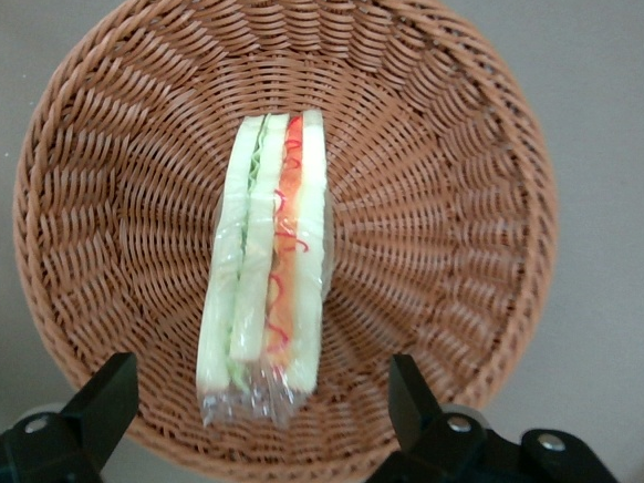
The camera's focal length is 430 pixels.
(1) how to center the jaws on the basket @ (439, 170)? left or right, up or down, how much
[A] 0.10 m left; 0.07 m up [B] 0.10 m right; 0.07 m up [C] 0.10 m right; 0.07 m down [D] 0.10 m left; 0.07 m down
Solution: [B] 0.10 m right; 0.07 m up
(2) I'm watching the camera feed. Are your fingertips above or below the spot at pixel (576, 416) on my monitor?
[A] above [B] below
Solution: [A] above
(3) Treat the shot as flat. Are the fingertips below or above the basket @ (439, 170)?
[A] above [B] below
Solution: [B] below
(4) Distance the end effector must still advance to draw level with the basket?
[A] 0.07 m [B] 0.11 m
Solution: [B] 0.11 m
